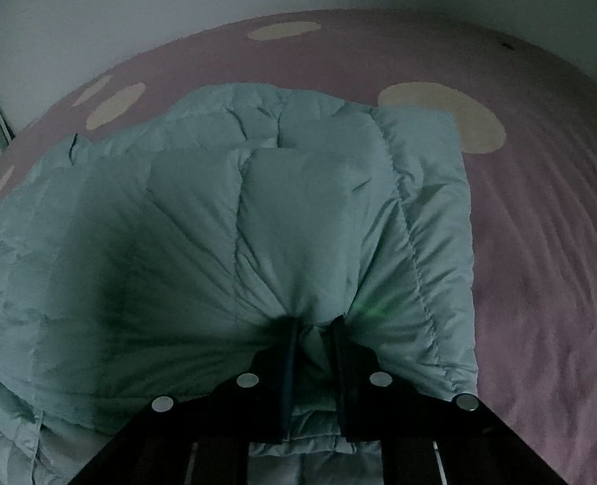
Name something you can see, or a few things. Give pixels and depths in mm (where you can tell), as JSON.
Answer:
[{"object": "bed cover", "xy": [565, 248]}, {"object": "jacket", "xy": [222, 233], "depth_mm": 147}]

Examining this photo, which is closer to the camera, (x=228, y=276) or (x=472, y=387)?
(x=472, y=387)

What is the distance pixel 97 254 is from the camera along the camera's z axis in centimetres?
15.5

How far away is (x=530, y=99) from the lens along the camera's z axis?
0.735 feet

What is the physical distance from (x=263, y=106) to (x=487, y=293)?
0.200m

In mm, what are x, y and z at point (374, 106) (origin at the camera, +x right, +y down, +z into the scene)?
(63, -117, 211)

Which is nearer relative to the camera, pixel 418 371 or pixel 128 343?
pixel 418 371

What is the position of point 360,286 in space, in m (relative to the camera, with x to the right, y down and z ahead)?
(0.029, 0.021, 0.129)

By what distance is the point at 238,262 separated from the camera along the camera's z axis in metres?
0.139

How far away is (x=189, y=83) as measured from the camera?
0.942 feet

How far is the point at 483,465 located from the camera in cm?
3.7

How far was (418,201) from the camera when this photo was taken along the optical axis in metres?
0.147

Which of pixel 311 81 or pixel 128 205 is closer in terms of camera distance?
pixel 128 205

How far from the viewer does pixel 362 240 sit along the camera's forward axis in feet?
0.457

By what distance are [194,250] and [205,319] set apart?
4.0 centimetres

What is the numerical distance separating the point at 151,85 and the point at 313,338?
406mm

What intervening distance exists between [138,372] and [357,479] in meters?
0.115

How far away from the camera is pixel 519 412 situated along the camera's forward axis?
83mm
